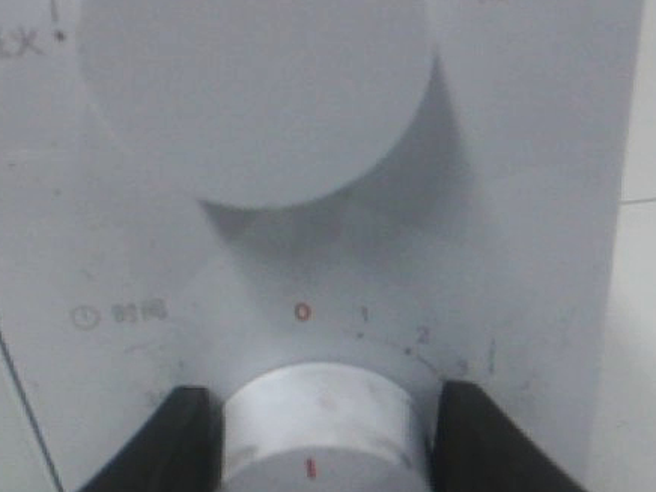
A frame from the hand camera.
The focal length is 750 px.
<question>Is the larger power knob near column 253, row 54 within a radius of 3 cm around the gripper fingertips? Answer yes or no.</question>
<answer>no</answer>
